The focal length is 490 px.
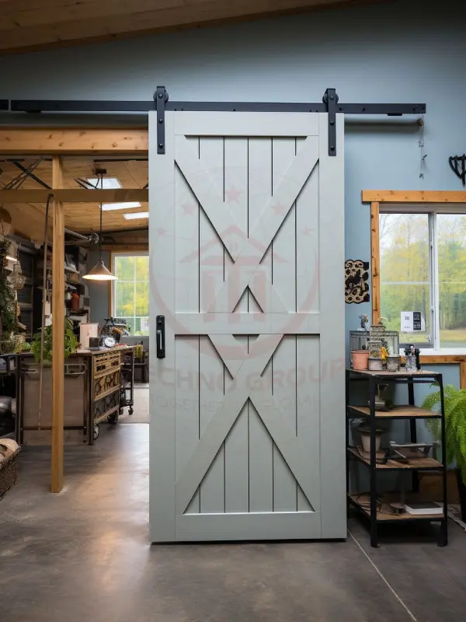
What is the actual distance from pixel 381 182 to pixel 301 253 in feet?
3.27

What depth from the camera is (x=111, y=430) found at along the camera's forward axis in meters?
6.22

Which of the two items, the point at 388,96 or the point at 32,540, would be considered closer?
the point at 32,540

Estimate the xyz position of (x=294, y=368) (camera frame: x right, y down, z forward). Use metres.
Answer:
(0.38, 0.35, 3.01)

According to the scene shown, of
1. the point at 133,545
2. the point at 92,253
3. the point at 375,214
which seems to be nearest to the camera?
the point at 133,545

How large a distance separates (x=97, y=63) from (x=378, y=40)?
204 cm

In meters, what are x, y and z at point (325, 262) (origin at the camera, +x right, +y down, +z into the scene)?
(0.57, -0.30, 3.02)

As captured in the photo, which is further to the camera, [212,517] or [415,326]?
[415,326]

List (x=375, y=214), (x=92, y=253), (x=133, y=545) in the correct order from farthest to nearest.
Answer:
(x=92, y=253), (x=375, y=214), (x=133, y=545)

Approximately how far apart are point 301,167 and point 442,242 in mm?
1401

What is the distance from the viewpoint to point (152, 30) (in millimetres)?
3453

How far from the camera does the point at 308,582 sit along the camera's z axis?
2471 mm

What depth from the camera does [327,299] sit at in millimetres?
3008

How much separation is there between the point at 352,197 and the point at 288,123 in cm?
79

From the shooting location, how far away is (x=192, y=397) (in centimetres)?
297

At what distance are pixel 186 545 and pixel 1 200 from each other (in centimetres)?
281

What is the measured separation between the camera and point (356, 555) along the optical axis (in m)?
2.78

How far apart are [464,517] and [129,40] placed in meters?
4.04

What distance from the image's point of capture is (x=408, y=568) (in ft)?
8.63

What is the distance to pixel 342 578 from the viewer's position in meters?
2.52

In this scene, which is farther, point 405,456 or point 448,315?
point 448,315

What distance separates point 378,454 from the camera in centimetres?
309

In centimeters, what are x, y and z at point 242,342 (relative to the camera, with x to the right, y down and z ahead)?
(6, 19, 299)
